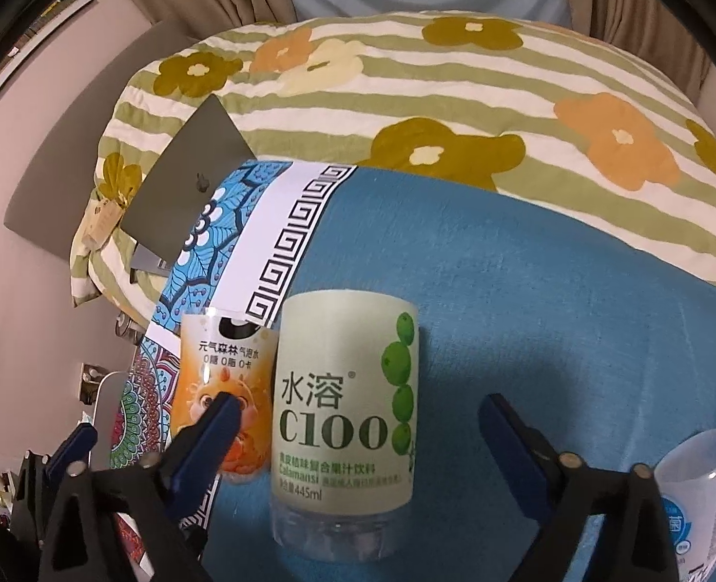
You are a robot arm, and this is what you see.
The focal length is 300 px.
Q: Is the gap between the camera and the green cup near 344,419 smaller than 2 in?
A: no
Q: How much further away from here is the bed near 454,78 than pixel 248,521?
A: 13.1 in
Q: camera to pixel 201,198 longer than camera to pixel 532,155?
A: yes
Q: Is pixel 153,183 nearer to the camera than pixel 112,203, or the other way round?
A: pixel 153,183
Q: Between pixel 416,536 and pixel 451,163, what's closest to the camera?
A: pixel 416,536
